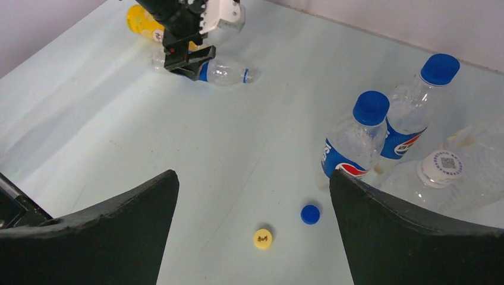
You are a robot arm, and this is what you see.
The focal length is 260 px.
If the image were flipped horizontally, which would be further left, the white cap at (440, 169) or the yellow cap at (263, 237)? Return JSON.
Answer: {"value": "the white cap"}
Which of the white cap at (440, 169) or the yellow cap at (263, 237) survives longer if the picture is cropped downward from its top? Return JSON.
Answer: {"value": "the yellow cap"}
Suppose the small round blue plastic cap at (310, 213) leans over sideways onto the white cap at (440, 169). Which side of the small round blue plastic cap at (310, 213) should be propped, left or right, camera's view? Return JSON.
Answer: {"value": "right"}
